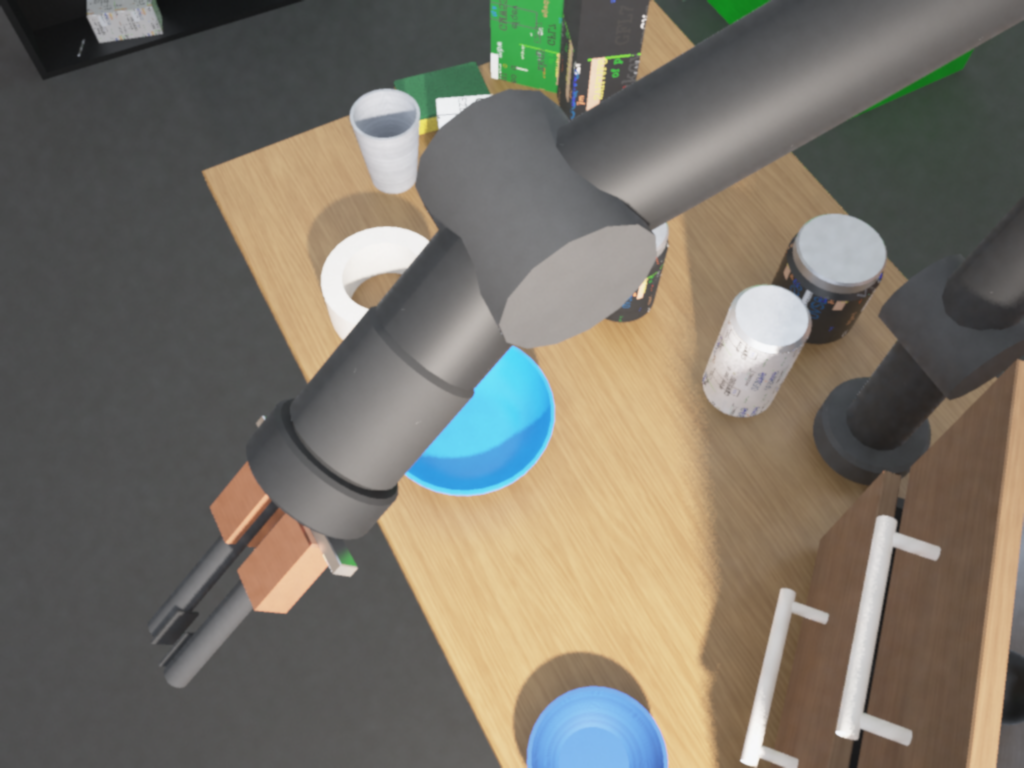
A straight line from point (702,141) to the cup at (392,153) would be 59.6 centimetres long.
The camera's distance to the cup at (392,153) comes out to 89.1 centimetres.
Looking at point (1003,478) and the jar at (833,272), the one further back is the jar at (833,272).
From where the picture was taken, point (328,451) is about 37.8 centimetres away.
As far as I can tell, point (29,83) is 228.0 centimetres from the camera.
